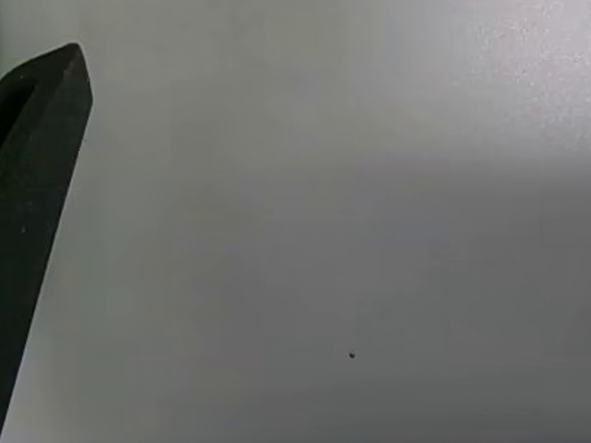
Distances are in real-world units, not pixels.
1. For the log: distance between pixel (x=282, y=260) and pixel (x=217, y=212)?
Roughly 13mm.
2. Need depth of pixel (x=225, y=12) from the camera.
Roughly 148mm.
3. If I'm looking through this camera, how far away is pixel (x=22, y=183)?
Roughly 106mm.
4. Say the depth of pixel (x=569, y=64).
Roughly 138mm.
